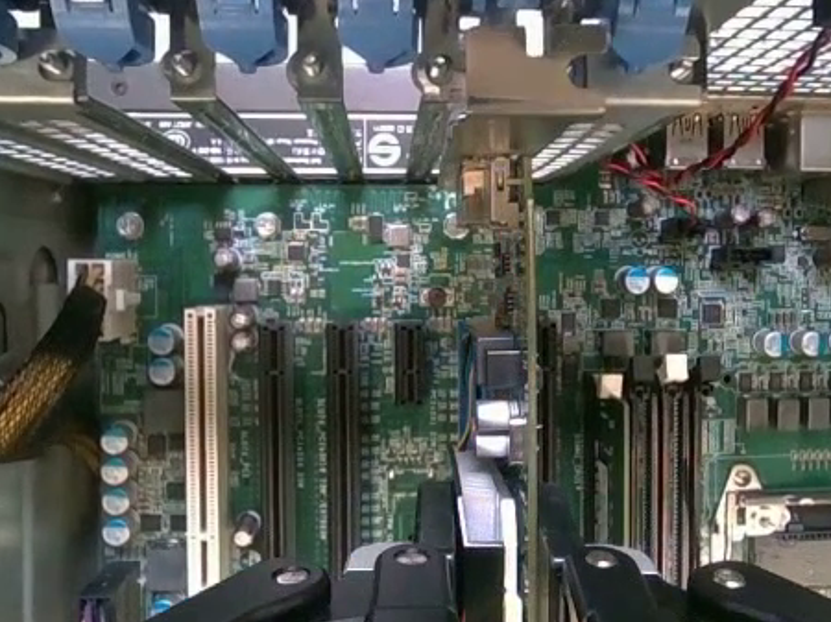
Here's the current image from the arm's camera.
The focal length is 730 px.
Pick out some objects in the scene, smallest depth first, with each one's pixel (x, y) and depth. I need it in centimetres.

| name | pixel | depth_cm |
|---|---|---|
| white PCI slot | [205, 327] | 21.1 |
| blue capacitor | [165, 340] | 21.6 |
| black PCIe slot | [276, 349] | 21.7 |
| black PCIe slot | [342, 384] | 21.9 |
| black PCIe slot | [409, 336] | 22.0 |
| blue capacitor | [634, 279] | 22.3 |
| blue capacitor | [665, 279] | 22.4 |
| black PCIe slot | [547, 333] | 22.8 |

